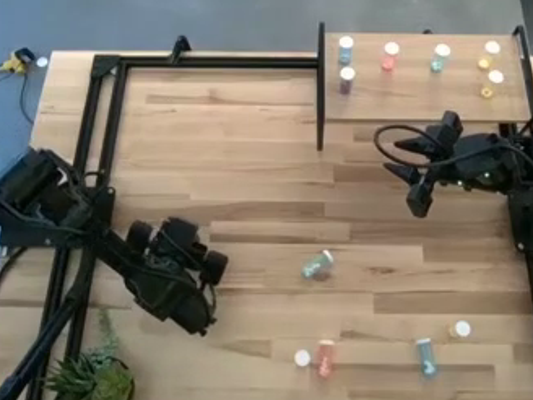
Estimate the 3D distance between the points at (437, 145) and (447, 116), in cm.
10.7
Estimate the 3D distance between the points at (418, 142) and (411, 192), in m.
0.11
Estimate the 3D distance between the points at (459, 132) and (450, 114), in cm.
3.6
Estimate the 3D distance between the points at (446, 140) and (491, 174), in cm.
9.2
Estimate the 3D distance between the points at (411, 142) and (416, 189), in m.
0.11
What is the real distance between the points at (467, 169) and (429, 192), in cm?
6.6
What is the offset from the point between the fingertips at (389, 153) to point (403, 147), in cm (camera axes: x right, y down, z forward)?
2.6, -1.1, 0.1
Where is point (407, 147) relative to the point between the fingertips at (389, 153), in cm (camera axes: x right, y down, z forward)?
3.0, -1.1, -0.2
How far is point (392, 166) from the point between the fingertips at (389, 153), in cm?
3.6
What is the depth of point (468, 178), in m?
0.79
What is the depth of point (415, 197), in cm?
78.7
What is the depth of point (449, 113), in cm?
85.8
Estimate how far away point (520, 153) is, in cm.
74.0
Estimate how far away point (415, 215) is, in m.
0.82
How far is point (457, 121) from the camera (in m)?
0.85
